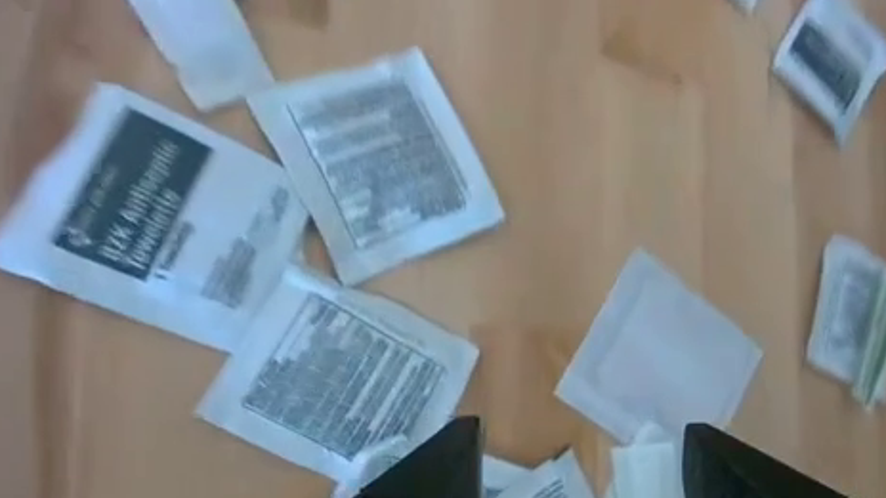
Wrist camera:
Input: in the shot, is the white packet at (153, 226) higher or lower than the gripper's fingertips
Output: The white packet at (153, 226) is higher in the shot.
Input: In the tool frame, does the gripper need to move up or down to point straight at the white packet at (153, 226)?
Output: Go up.
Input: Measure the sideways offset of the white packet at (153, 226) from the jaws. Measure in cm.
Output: From here, 10.2 centimetres left.
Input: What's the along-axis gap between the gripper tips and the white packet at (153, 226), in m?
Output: 0.051 metres.
